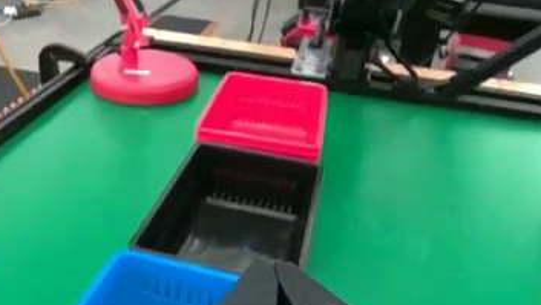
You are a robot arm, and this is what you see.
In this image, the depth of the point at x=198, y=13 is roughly 151.7 in.
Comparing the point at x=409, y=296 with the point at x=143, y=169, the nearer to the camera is the point at x=409, y=296.
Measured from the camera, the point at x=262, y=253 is 15.7 in away.
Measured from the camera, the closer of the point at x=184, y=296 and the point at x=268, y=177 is the point at x=184, y=296.
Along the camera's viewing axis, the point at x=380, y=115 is 26.7 in out.
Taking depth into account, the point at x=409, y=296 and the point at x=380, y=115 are 13.2 in apart.
